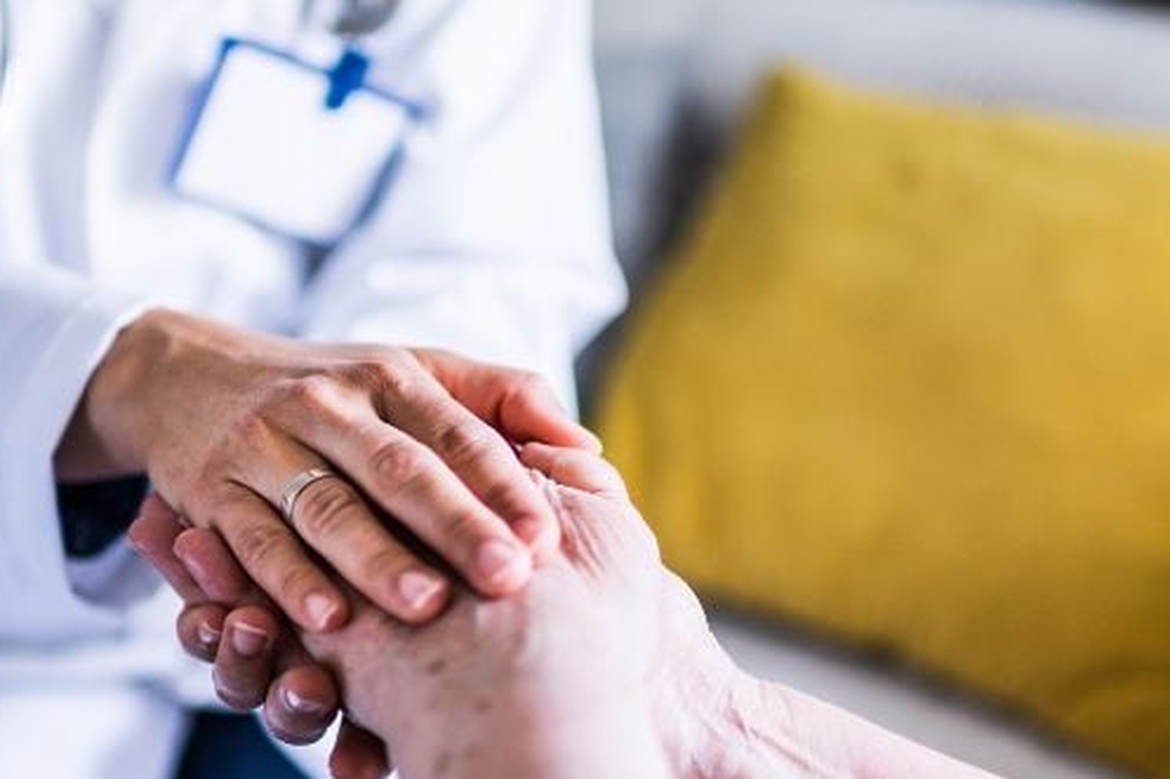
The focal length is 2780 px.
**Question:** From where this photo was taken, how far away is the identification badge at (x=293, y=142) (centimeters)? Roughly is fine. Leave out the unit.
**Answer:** 112

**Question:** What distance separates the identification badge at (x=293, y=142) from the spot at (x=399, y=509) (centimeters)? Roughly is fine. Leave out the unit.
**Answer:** 26

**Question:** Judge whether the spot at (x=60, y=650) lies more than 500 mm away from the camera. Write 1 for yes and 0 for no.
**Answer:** 1

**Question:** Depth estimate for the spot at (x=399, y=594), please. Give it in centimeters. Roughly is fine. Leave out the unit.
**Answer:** 89

